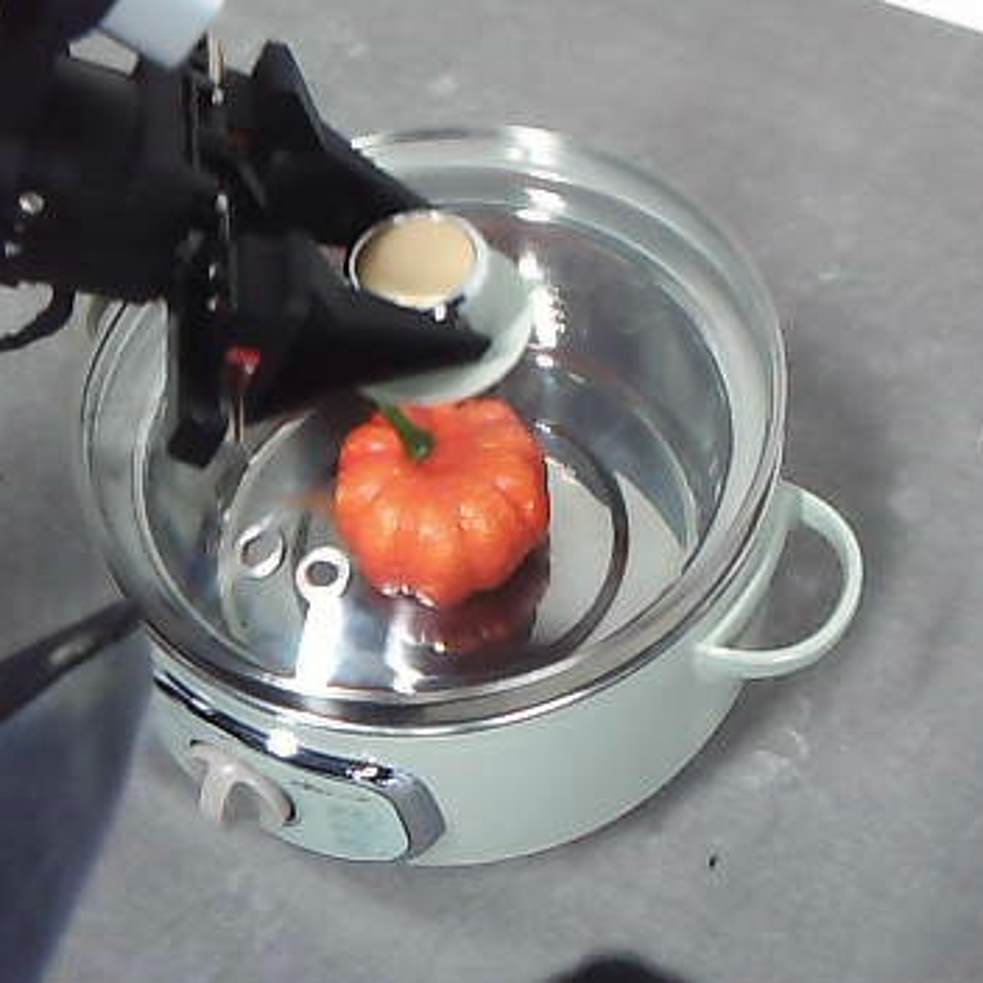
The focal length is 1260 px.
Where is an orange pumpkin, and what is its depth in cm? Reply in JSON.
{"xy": [439, 481], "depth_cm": 45.1}
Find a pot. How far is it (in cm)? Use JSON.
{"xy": [389, 730], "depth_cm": 36.4}
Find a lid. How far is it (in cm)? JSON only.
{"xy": [643, 383], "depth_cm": 51.7}
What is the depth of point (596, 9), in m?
0.792
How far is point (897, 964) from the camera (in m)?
0.454
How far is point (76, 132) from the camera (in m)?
0.315
